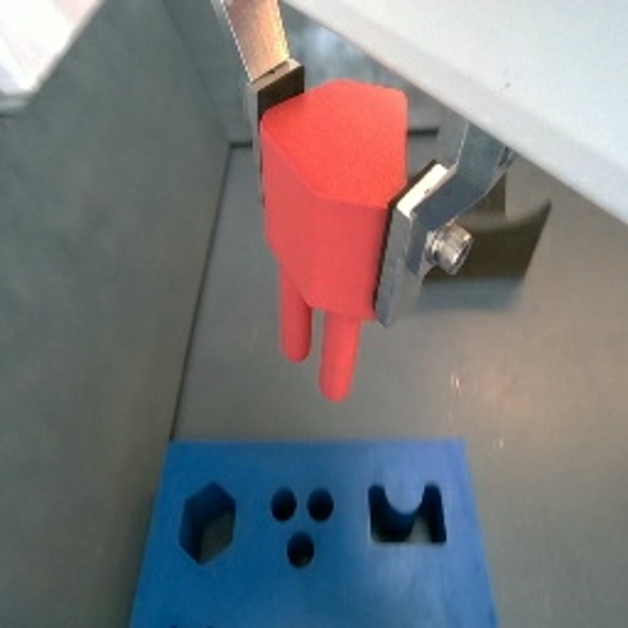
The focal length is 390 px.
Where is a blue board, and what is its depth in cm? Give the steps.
Pixel: (320, 577)
Endpoints: (150, 533), (479, 533)
Size in pixels = 479 - 150 = 329 px
Real size ~ 22.7 cm
Depth = focal length * real size / size in pixels = 390 * 22.7 / 329 = 26.9 cm
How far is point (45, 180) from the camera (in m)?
0.346
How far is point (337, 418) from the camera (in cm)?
35.9
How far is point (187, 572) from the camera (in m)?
0.257
